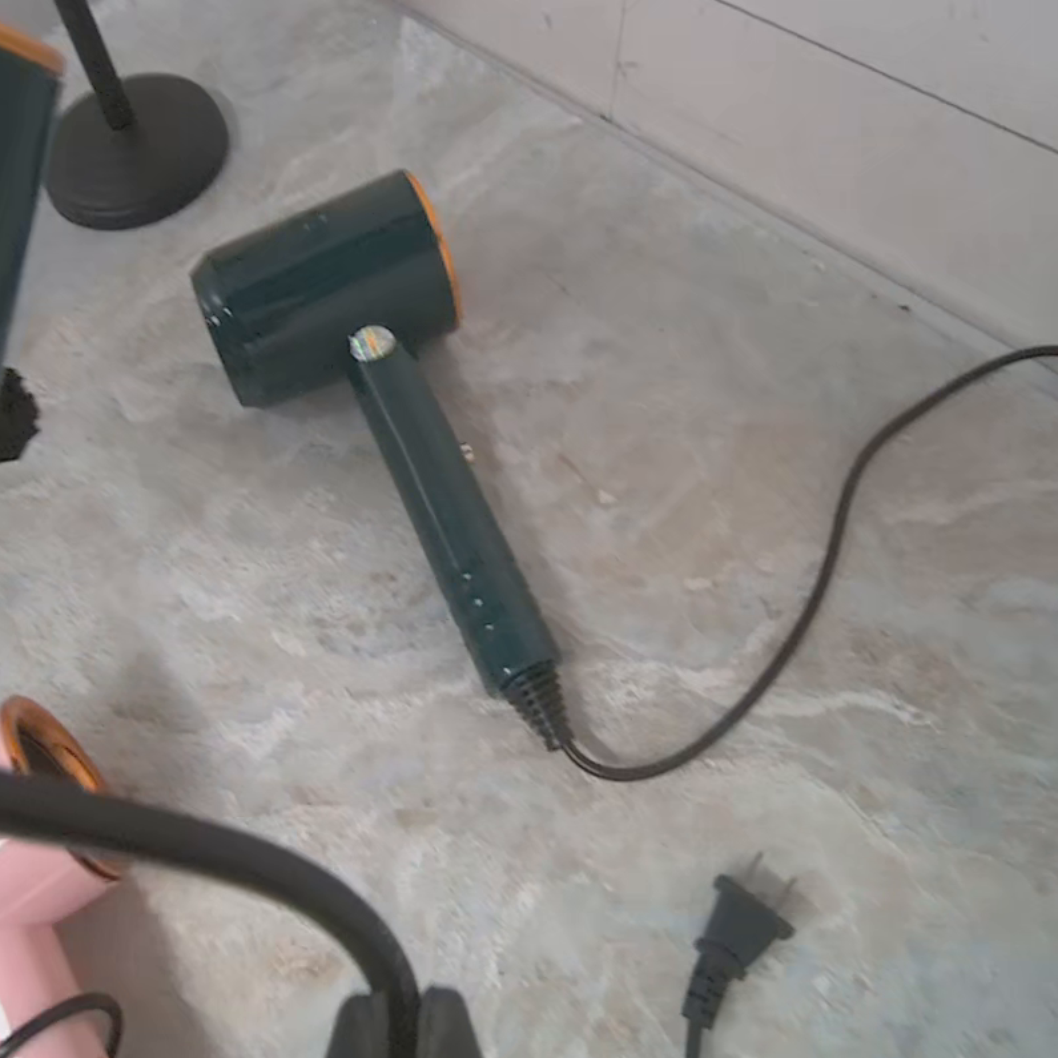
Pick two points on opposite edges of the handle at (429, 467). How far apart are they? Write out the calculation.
Real size ≈ 16.1 cm
Opposite edges: (367, 328), (522, 671)
Apparent size = √((522 - 367)² + (671 - 328)²) = 376 px
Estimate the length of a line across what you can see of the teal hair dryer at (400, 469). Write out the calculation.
Real size ≈ 22.0 cm
Opposite edges: (298, 214), (492, 696)
Apparent size = √((492 - 298)² + (696 - 214)²) = 520 px
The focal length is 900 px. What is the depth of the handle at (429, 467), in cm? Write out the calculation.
Distance = focal length · real size / apparent size = 900 · 16.1 / 376 = 38.5 cm
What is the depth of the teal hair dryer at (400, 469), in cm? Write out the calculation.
Distance = focal length · real size / apparent size = 900 · 22.0 / 520 = 38.1 cm
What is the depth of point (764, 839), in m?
0.33
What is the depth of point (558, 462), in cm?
42.0
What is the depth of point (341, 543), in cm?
41.4
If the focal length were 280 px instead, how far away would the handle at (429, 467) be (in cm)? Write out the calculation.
Distance = focal length · real size / apparent size = 280 · 16.1 / 376 = 12.0 cm
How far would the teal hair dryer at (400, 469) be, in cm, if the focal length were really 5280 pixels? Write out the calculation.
Distance = focal length · real size / apparent size = 5280 · 22.0 / 520 = 223.4 cm
